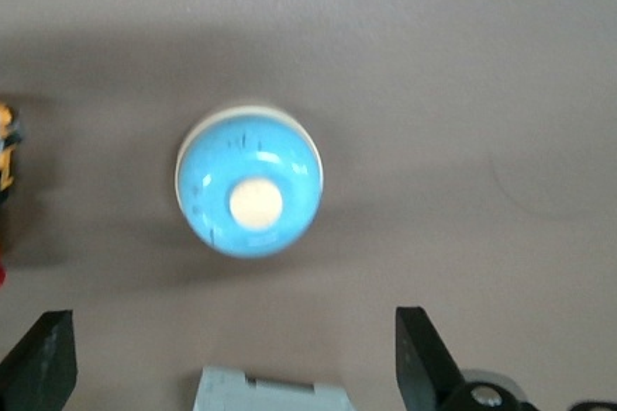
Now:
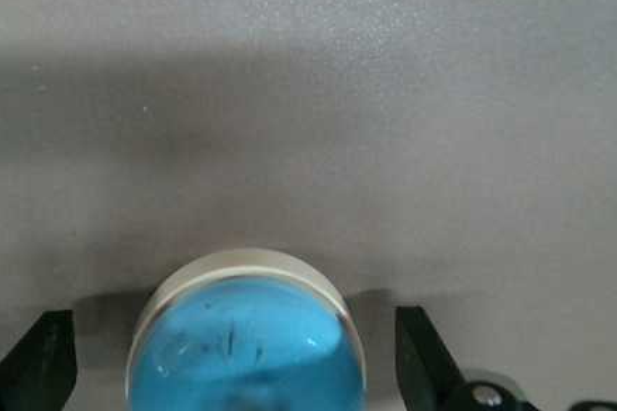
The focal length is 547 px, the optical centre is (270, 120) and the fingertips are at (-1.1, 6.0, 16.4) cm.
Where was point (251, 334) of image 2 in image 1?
[255, 138]
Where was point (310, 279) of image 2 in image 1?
[289, 119]
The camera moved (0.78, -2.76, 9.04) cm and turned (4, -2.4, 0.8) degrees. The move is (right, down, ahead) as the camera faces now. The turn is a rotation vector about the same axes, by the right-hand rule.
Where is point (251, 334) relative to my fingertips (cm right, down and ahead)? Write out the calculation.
Same point in image 1: (255, 138)
Lens distortion: small
Without the rotation = (255, 138) rotated by (-4, 2.4, -0.8) degrees = (278, 176)
Parallax in y = 176 − 334 = -158 px
Pixels from centre = 176 − 120 = 56 px
Depth = (focal length × move down − pixels from centre × move ahead) / parallax = (547 × (-2.76) − 56 × 9.04) / (-158) = (-1509.72 − 506.24) / (-158) = -2015.96 / (-158) = 12.8 cm
Right of the camera = (x − centre x) × depth / focal length = (251 − 270) × 12.8 / 547 = -0.4 cm
Down from the camera = (y − centre y) × depth / focal length = (334 − 120) × 12.8 / 547 = 5.0 cm
From the fingertips = (right, down, depth) − fingertips = (-0.4, 5.0, 12.8) − (-1.1, 6.0, 16.4) = (0.7, -1.0, -3.6) cm
If I closed now, would that point be between the fingertips? maybe
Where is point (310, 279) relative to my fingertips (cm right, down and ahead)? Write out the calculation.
Same point in image 1: (289, 119)
Lens distortion: small
Without the rotation = (289, 119) rotated by (-4, 2.4, -0.8) degrees = (312, 157)
Parallax in y = 157 − 279 = -122 px
Pixels from centre = 157 − 120 = 37 px
Depth = (focal length × move down − pixels from centre × move ahead) / parallax = (547 × (-2.76) − 37 × 9.04) / (-122) = (-1509.72 − 334.48) / (-122) = -1844.2 / (-122) = 15.1 cm
Right of the camera = (x − centre x) × depth / focal length = (310 − 270) × 15.1 / 547 = 1.1 cm
Down from the camera = (y − centre y) × depth / focal length = (279 − 120) × 15.1 / 547 = 4.4 cm
From the fingertips = (right, down, depth) − fingertips = (1.1, 4.4, 15.1) − (-1.1, 6.0, 16.4) = (2.2, -1.6, -1.3) cm
If I closed now, would that point be between the fingertips? maybe
